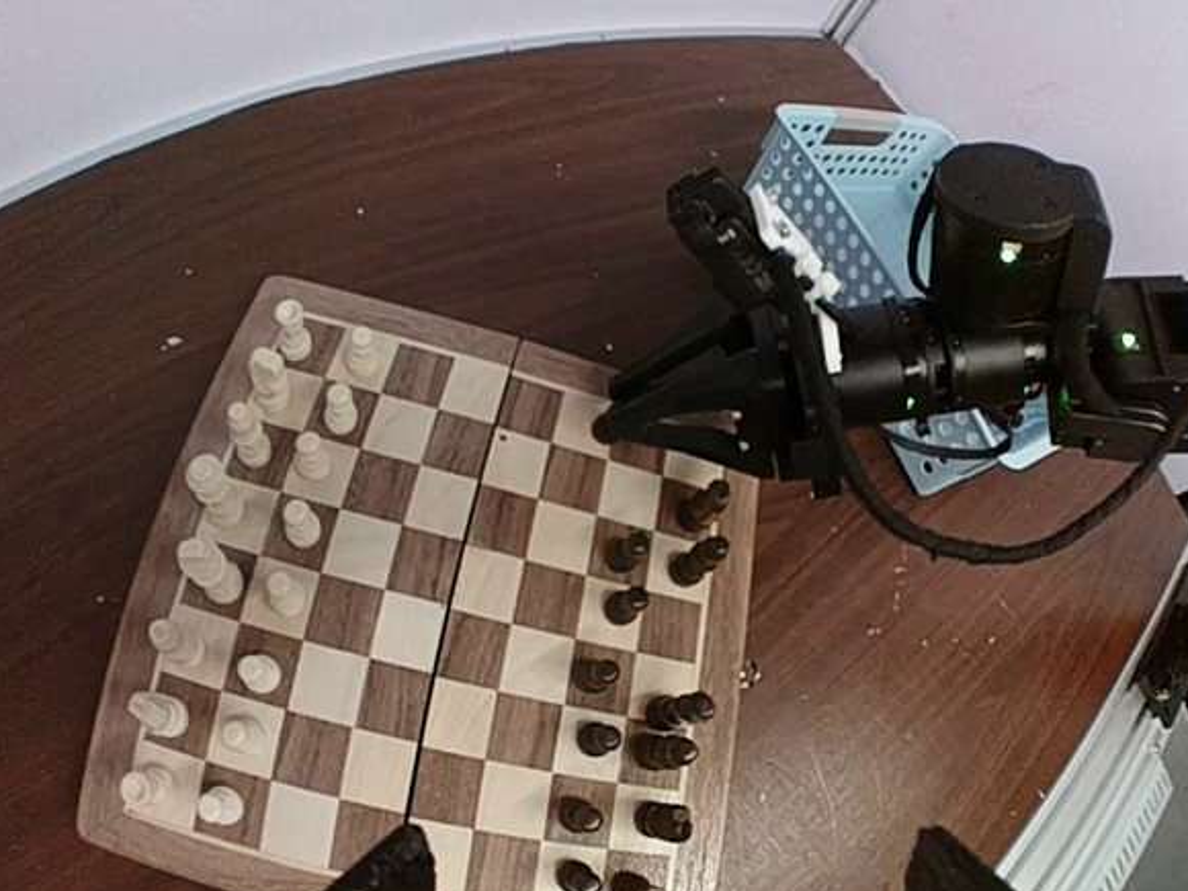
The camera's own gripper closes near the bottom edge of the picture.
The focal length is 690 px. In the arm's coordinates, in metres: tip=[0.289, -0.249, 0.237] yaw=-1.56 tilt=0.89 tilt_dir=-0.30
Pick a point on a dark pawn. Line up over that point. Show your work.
Dark pawn: at (699, 511)
Spot straight below the gripper: (502, 815)
Gap right in the picture ≈ 0.082 m
Gap up in the picture ≈ 0.143 m
Picture right, in the arm's axes = (cos(yaw), sin(yaw)) = (cos(-1.56), sin(-1.56)) = (0.011, -1.000)
Picture up, in the arm's axes = (-sin(yaw), cos(yaw)) = (1.000, 0.011)
Move = gap right × picture right + gap up × picture up = 0.082 × (0.011, -1.000) + 0.143 × (1.000, 0.011) = (0.144, -0.080) m
Goal = tip + move = (0.289, -0.249) + (0.144, -0.080) = (0.433, -0.329) m
Distance to move = √(0.144² + (-0.080)²) = 0.165 m
Already lined up (within 0.02 m)? 0.165 ≥ 0.02, so no
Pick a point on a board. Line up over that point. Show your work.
Board: at (472, 502)
Spot straight below the gripper: (502, 815)
Gap right in the picture ≈ -0.025 m
Gap up in the picture ≈ 0.138 m
Picture right, in the arm's axes = (cos(yaw), sin(yaw)) = (cos(-1.56), sin(-1.56)) = (0.011, -1.000)
Picture up, in the arm's axes = (-sin(yaw), cos(yaw)) = (1.000, 0.011)
Move = gap right × picture right + gap up × picture up = -0.025 × (0.011, -1.000) + 0.138 × (1.000, 0.011) = (0.138, 0.027) m
Goal = tip + move = (0.289, -0.249) + (0.138, 0.027) = (0.427, -0.222) m
Distance to move = √(0.138² + 0.027²) = 0.141 m
Already lined up (within 0.02 m)? 0.141 ≥ 0.02, so no
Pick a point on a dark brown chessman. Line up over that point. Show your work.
Dark brown chessman: at (691, 564)
Spot straight below the gripper: (502, 815)
Gap right in the picture ≈ 0.077 m
Gap up in the picture ≈ 0.116 m
Picture right, in the arm's axes = (cos(yaw), sin(yaw)) = (cos(-1.56), sin(-1.56)) = (0.011, -1.000)
Picture up, in the arm's axes = (-sin(yaw), cos(yaw)) = (1.000, 0.011)
Move = gap right × picture right + gap up × picture up = 0.077 × (0.011, -1.000) + 0.116 × (1.000, 0.011) = (0.117, -0.076) m
Goal = tip + move = (0.289, -0.249) + (0.117, -0.076) = (0.406, -0.325) m
Distance to move = √(0.117² + (-0.076)²) = 0.140 m
Already lined up (within 0.02 m)? 0.140 ≥ 0.02, so no
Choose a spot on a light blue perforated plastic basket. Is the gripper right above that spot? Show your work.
Light blue perforated plastic basket: at (844, 205)
Spot straight below the gripper: (502, 815)
Gap right in the picture ≈ 0.170 m
Gap up in the picture ≈ 0.353 m
Picture right, in the arm's axes = (cos(yaw), sin(yaw)) = (cos(-1.56), sin(-1.56)) = (0.011, -1.000)
Picture up, in the arm's axes = (-sin(yaw), cos(yaw)) = (1.000, 0.011)
Move = gap right × picture right + gap up × picture up = 0.170 × (0.011, -1.000) + 0.353 × (1.000, 0.011) = (0.355, -0.166) m
Goal = tip + move = (0.289, -0.249) + (0.355, -0.166) = (0.644, -0.415) m
Distance to move = √(0.355² + (-0.166)²) = 0.392 m
Lined up (within 0.02 m)? 0.392 ≥ 0.02, so no
